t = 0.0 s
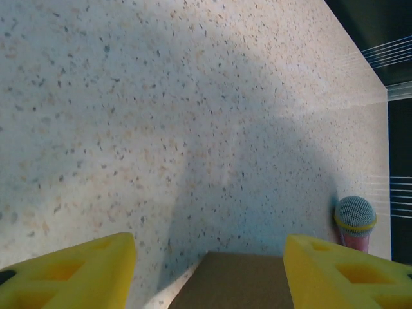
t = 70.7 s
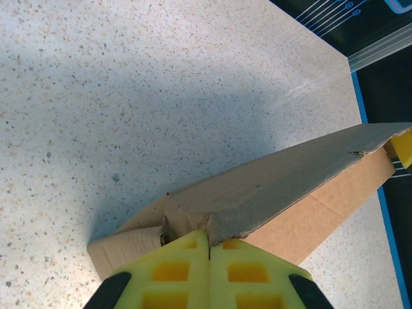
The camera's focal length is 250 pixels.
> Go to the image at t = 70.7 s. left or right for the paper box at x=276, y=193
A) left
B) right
B
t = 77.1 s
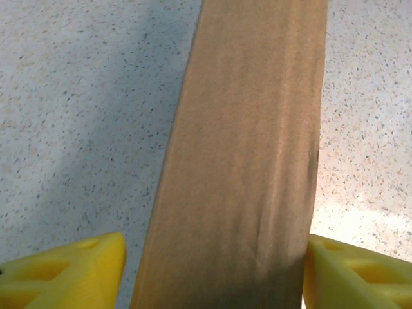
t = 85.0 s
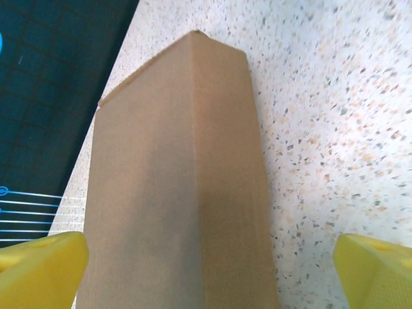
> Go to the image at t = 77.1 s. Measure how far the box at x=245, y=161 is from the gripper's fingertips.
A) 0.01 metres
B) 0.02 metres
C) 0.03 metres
C
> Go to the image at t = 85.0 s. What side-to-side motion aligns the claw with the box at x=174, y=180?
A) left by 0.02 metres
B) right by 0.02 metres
A
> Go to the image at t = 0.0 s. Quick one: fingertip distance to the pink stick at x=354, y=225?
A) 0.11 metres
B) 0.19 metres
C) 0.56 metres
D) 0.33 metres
D
